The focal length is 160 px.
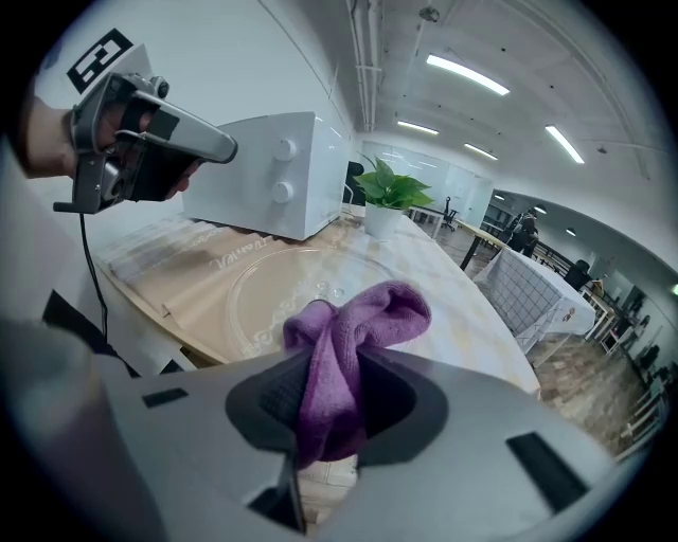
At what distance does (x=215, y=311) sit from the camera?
0.16 m

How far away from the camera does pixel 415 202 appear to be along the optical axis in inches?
13.88

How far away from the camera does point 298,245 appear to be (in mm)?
340

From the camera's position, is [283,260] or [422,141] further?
[422,141]

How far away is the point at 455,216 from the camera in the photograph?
4744 millimetres

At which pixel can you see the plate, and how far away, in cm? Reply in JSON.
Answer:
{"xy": [270, 291], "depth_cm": 20.7}

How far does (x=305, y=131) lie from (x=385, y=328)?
311 millimetres

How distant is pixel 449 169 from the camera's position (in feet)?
13.51

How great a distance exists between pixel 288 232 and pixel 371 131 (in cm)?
590.1

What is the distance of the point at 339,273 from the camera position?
26.8cm

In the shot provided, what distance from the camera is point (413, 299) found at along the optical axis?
11.5cm

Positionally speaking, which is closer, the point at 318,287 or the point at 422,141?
the point at 318,287

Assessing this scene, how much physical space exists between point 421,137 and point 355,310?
6232 millimetres

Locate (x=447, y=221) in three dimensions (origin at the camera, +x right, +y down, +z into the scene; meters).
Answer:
(3.843, -1.628, 4.817)

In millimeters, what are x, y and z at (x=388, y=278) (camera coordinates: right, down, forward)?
(90, 19, 274)

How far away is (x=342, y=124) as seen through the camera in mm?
2740

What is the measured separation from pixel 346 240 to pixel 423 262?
0.20m

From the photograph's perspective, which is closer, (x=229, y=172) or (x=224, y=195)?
(x=229, y=172)

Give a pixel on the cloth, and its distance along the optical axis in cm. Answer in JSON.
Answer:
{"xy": [355, 323], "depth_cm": 9.7}
